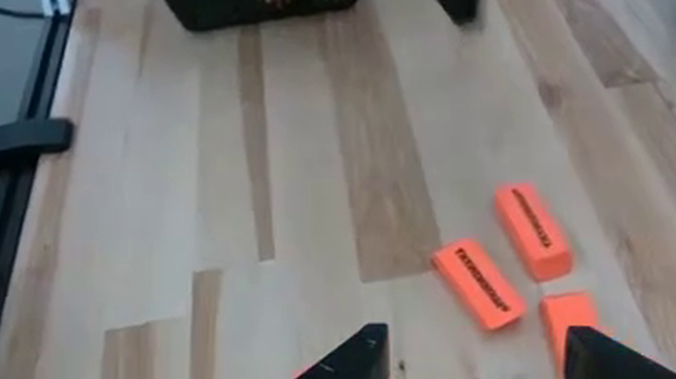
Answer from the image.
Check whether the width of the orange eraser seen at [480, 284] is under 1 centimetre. no
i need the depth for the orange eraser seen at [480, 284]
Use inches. 11.6 inches
